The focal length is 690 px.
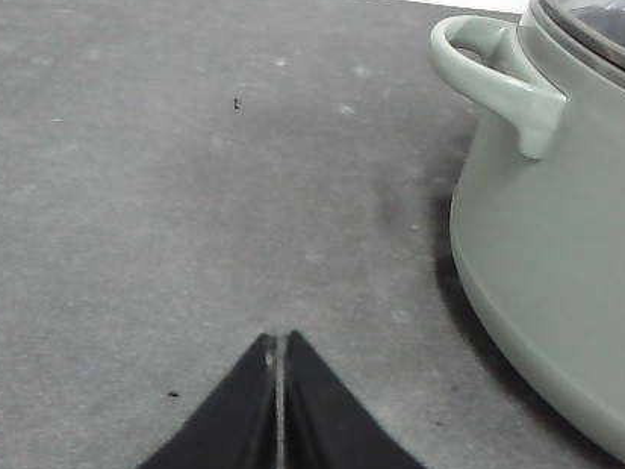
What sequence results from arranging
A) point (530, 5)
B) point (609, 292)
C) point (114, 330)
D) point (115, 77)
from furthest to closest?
point (115, 77) → point (114, 330) → point (530, 5) → point (609, 292)

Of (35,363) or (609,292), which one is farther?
(35,363)

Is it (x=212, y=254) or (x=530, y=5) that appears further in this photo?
(x=212, y=254)

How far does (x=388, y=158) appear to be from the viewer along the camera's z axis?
43.7cm

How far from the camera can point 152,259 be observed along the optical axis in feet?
1.069

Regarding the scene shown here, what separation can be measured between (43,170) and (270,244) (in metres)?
0.135

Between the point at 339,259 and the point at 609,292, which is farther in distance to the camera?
the point at 339,259

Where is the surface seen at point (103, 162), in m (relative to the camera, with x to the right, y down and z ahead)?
(-0.119, -0.041, 0.386)

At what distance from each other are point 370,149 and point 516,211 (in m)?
0.198

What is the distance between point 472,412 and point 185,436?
210 mm

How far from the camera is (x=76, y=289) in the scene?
0.990ft

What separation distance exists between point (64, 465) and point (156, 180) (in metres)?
0.180

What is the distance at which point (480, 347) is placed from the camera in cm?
31.1

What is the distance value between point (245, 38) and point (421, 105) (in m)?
0.166

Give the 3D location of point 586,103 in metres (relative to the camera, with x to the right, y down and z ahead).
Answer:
(0.087, -0.042, 0.220)

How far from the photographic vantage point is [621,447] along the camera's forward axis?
243 millimetres

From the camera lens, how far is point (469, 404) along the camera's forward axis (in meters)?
0.283

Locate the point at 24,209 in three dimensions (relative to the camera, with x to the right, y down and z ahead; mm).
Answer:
(-145, -13, 342)

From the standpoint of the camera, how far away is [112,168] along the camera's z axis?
0.382m

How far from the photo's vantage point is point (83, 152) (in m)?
0.392

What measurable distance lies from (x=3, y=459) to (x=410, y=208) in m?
0.243

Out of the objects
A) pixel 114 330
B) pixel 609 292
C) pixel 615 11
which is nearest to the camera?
pixel 609 292

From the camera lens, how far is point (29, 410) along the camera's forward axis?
0.819 ft
